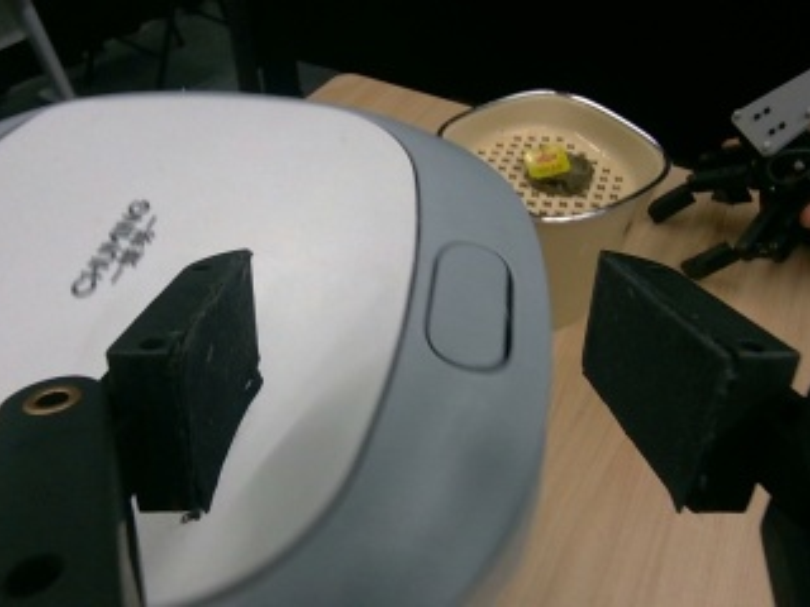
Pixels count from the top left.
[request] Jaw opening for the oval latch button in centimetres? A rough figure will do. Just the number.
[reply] 2
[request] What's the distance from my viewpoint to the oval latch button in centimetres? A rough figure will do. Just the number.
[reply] 14
